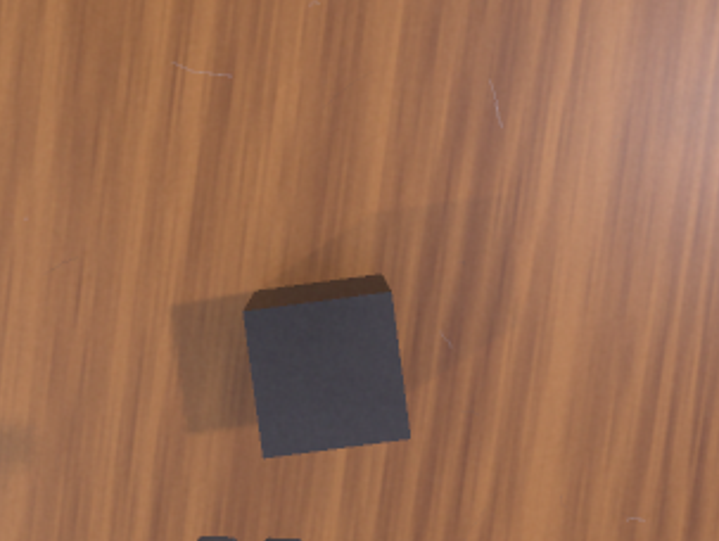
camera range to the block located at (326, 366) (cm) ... 23.9
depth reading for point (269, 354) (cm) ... 23.8
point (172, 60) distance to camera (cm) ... 26.8
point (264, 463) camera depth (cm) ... 28.4
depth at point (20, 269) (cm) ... 27.3
